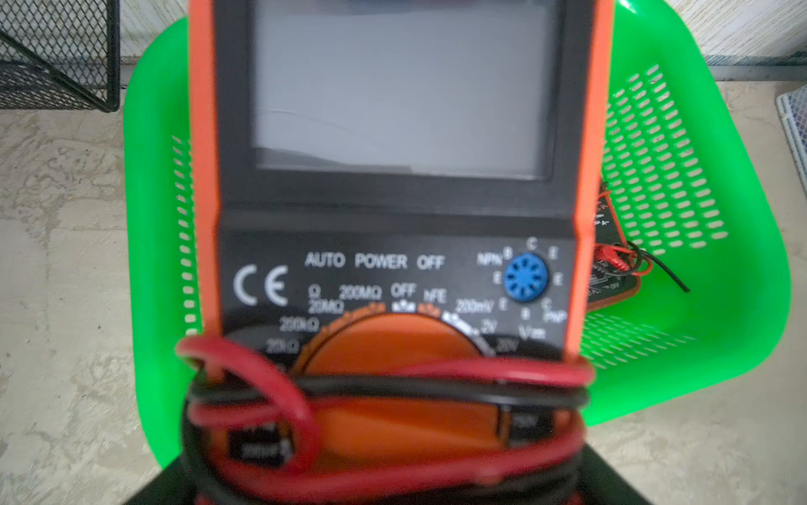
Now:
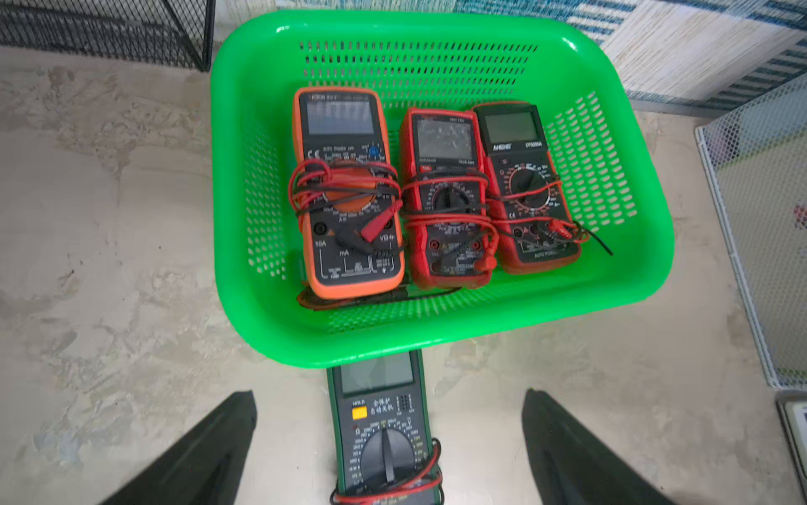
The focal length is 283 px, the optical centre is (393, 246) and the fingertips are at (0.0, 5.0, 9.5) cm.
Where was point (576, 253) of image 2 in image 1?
[635, 287]
